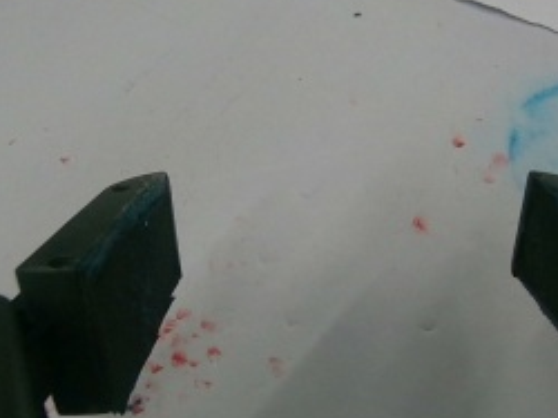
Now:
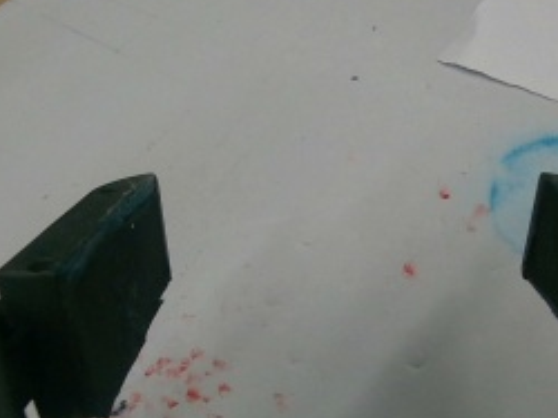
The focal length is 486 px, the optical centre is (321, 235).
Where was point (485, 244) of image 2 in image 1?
[503, 197]
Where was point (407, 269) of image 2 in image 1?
[417, 223]
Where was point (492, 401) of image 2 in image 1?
[510, 367]
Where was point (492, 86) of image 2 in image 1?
[511, 24]
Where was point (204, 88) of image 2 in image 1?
[189, 24]
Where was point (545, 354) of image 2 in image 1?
out of view
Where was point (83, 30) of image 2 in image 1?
out of view
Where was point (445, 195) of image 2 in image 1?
[459, 143]
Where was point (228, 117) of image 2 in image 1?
[217, 56]
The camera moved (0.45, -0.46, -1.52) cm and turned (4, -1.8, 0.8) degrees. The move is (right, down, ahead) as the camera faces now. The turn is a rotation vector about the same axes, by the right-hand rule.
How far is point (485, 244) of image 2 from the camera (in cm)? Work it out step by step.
Same point in image 1: (503, 197)
Lens distortion: small
With the camera's turn undone = (503, 197) rotated by (-4, 1.8, -0.8) degrees = (520, 228)
Disparity in x = 520 - 485 = 35 px
Pixels from centre = 520 - 321 = 199 px
Depth = (focal length * move right - pixels from centre * move ahead) / disparity = (486 * 0.45 - 199 * (-1.52)) / 35 = (218.7 - (-302.48)) / 35 = 521.18 / 35 = 14.9 cm
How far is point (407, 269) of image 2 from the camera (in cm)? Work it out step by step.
Same point in image 1: (417, 223)
Lens distortion: small
With the camera's turn undone = (417, 223) rotated by (-4, 1.8, -0.8) degrees = (433, 256)
Disparity in x = 433 - 407 = 26 px
Pixels from centre = 433 - 321 = 112 px
Depth = (focal length * move right - pixels from centre * move ahead) / disparity = (486 * 0.45 - 112 * (-1.52)) / 26 = (218.7 - (-170.24)) / 26 = 388.94 / 26 = 15.0 cm
